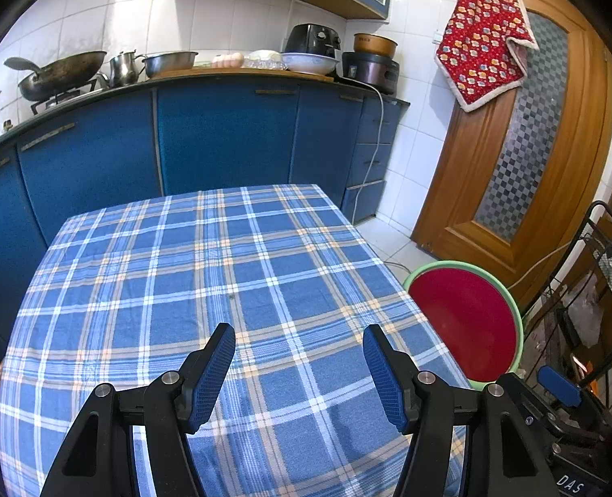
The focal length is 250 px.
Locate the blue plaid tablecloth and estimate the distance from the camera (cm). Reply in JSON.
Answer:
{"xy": [210, 278], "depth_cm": 28.4}

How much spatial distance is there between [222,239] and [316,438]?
10.98 inches

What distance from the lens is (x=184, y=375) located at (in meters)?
0.07

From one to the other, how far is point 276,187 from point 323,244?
19.8 centimetres

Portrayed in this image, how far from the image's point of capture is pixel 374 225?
1.53 meters

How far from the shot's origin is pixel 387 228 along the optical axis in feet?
5.00

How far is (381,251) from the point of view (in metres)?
1.34

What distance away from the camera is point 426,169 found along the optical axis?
1.25 m

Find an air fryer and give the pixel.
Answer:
[313, 39]

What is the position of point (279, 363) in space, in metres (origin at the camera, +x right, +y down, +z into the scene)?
(-0.024, 0.105, 0.210)

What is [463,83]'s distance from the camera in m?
0.76

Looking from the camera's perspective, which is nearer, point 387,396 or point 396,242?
point 387,396

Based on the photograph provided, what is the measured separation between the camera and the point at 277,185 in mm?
506

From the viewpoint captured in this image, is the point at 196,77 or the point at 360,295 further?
the point at 196,77

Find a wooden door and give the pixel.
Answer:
(521, 148)

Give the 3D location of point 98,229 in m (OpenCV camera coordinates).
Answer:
(-0.370, -0.041, 0.333)

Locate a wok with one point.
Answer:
(60, 73)

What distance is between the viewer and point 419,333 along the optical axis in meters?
0.25

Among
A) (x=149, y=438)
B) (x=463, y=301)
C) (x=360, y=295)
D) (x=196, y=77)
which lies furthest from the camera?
(x=196, y=77)

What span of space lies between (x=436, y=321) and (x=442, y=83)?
121.4cm

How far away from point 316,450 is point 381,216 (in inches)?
61.59
